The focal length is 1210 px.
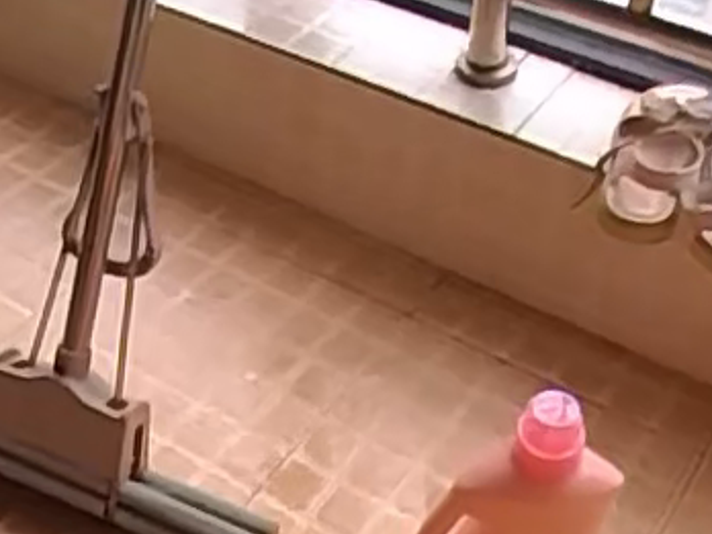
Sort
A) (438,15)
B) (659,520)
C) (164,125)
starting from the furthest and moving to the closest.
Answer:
(164,125) → (438,15) → (659,520)

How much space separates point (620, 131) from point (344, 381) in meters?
0.365

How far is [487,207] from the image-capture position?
1.199 m

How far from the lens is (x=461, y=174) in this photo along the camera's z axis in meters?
1.191

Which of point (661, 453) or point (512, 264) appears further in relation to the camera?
point (512, 264)

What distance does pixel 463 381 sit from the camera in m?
1.192

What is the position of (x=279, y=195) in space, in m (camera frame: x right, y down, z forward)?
(-0.087, -0.081, 1.363)

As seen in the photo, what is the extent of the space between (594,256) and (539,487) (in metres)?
0.351

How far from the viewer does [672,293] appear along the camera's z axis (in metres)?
1.095

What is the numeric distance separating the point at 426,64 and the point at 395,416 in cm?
36.4

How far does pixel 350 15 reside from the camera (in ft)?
4.280

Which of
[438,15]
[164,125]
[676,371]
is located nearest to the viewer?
[676,371]

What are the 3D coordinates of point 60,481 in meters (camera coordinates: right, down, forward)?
(-0.243, 0.177, 0.998)

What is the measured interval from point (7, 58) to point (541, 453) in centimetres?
96.4

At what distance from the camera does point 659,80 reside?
1164 mm

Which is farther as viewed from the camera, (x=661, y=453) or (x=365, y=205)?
(x=365, y=205)

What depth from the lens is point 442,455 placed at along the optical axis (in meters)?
1.141

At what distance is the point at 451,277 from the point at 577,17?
0.299 metres

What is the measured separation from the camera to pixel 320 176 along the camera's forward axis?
132.5 cm

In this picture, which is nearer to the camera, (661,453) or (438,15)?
(661,453)

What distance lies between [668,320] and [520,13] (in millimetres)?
336

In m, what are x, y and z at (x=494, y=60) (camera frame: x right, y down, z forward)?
(0.142, -0.213, 1.238)

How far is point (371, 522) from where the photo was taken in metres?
1.062
